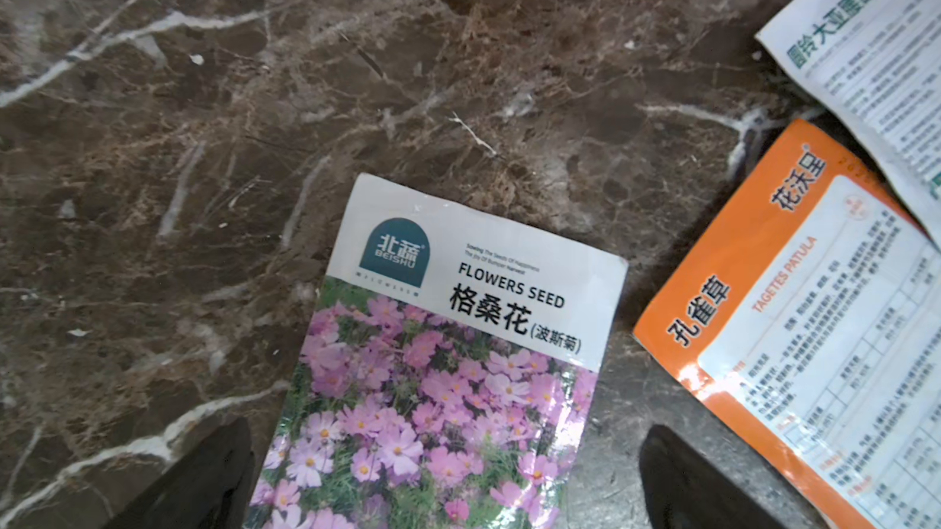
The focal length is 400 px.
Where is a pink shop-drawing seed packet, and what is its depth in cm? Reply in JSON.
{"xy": [419, 458], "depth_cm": 15.2}
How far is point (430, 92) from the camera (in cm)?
17.5
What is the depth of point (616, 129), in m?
0.171
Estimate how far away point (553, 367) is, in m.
0.151
